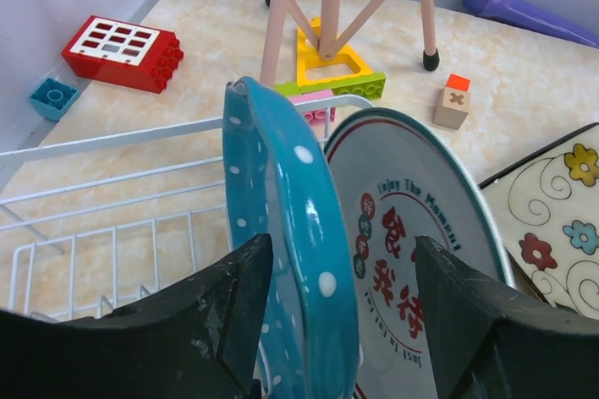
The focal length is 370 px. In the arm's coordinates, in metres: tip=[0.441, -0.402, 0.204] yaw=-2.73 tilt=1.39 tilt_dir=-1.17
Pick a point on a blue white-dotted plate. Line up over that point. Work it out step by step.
Blue white-dotted plate: at (289, 206)
Going straight down, the gripper lands at: (341, 246)
Error right in the picture ≈ -0.017 m
Error up in the picture ≈ -0.004 m
Picture right, in the arm's axes = (cos(yaw), sin(yaw)) = (cos(-2.73), sin(-2.73)) = (-0.916, -0.400)
Picture up, in the arm's axes = (-sin(yaw), cos(yaw)) = (0.400, -0.916)
Move = error right * picture right + error up * picture up = -0.017 * (-0.916, -0.400) + (-0.004) * (0.400, -0.916) = (0.014, 0.010) m
Target = tip + move = (0.441, -0.402) + (0.014, 0.010) = (0.455, -0.392) m
Length of the move = sqrt(0.014^2 + 0.010^2) = 0.017 m
Lined up before the move (within 0.02 m)? 0.017 < 0.02, so yes
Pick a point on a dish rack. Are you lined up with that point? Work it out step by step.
Dish rack: at (104, 222)
Going straight down, the gripper lands at: (341, 246)
Error right in the picture ≈ -0.206 m
Error up in the picture ≈ 0.088 m
Picture right, in the arm's axes = (cos(yaw), sin(yaw)) = (cos(-2.73), sin(-2.73)) = (-0.916, -0.400)
Picture up, in the arm's axes = (-sin(yaw), cos(yaw)) = (0.400, -0.916)
Move = error right * picture right + error up * picture up = -0.206 * (-0.916, -0.400) + 0.088 * (0.400, -0.916) = (0.224, 0.002) m
Target = tip + move = (0.441, -0.402) + (0.224, 0.002) = (0.665, -0.400) m
Length of the move = sqrt(0.224^2 + 0.002^2) = 0.224 m
Lined up (within 0.02 m)? 0.224 >= 0.02, so no
